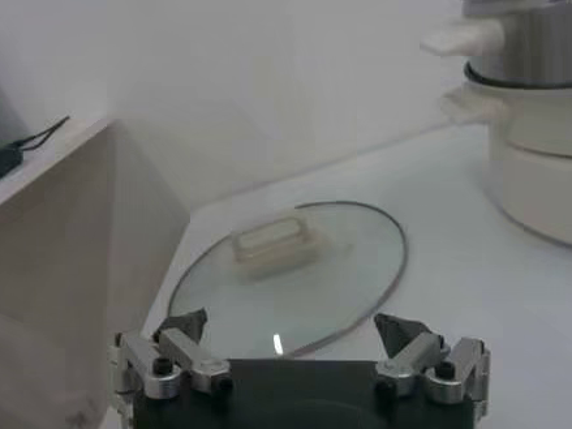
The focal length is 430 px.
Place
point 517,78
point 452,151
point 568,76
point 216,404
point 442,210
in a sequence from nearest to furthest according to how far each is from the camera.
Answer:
point 216,404
point 568,76
point 517,78
point 442,210
point 452,151

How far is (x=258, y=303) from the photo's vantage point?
1.485ft

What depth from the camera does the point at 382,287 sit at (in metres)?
0.409

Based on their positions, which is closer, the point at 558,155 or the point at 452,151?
the point at 558,155

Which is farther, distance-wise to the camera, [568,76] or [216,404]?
[568,76]

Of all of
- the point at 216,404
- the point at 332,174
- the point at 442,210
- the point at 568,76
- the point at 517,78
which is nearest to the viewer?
the point at 216,404

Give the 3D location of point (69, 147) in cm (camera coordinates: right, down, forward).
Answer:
(-29.2, -9.0, 56.9)

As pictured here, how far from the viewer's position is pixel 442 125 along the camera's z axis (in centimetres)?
68.6

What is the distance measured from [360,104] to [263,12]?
0.201 metres

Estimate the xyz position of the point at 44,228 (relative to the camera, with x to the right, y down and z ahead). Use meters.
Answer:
(-0.458, 0.027, 0.798)

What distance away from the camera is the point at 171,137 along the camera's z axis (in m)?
0.716

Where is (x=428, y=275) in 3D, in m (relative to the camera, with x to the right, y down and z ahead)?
(0.133, 0.057, 0.405)

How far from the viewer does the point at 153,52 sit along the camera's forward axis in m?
0.657

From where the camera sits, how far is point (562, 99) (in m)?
0.301

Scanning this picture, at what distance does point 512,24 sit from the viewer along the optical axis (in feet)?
1.004

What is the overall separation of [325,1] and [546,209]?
0.428 m

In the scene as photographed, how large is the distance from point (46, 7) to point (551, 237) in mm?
728

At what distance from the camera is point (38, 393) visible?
996 mm

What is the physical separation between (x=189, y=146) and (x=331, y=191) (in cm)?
25.9

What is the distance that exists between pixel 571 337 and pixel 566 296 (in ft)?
0.133

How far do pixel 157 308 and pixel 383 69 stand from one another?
1.555 ft

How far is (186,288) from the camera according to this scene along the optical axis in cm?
52.7
